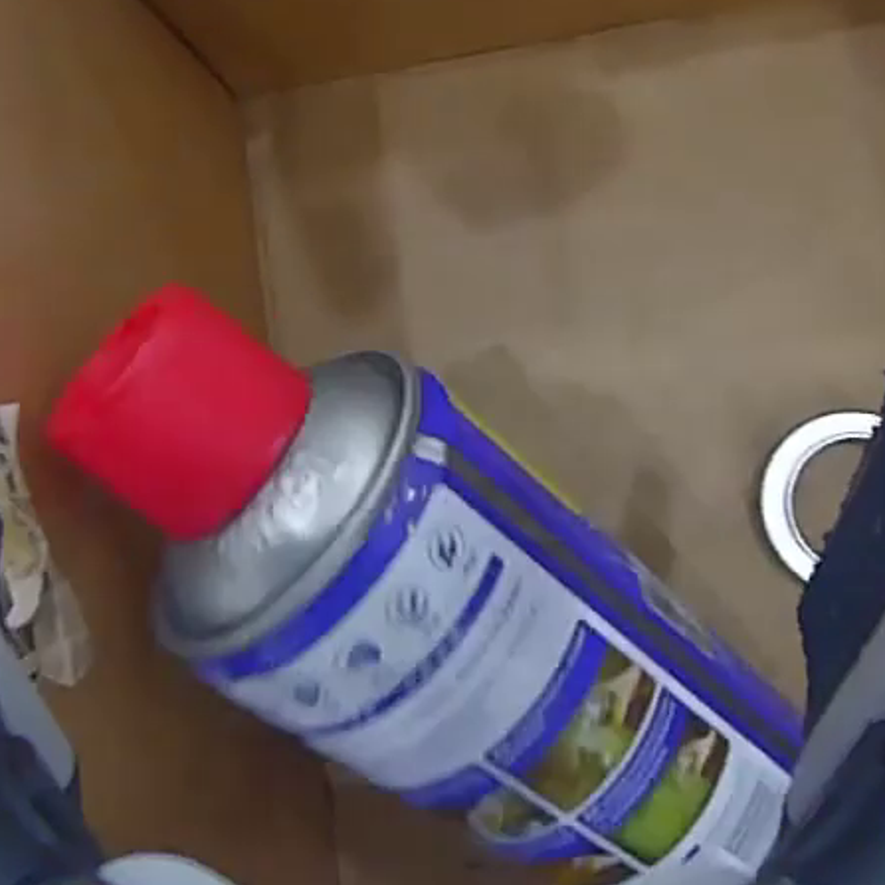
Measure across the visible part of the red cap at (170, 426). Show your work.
Actual size ~ 3.2 cm
Endpoints: (115, 497), (246, 331)
Size in pixels = sqrt((246 - 115)**2 + (497 - 331)**2) = 211 px
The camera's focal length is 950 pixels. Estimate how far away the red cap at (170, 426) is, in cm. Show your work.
Distance = focal length * actual size / size in pixels = 950 * 3.2 / 211 = 14.4 cm
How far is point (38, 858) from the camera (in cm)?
6.6
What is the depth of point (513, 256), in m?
0.276
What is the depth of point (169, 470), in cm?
13.9
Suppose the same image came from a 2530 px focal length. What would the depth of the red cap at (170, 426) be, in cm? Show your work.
Distance = focal length * actual size / size in pixels = 2530 * 3.2 / 211 = 38.4 cm
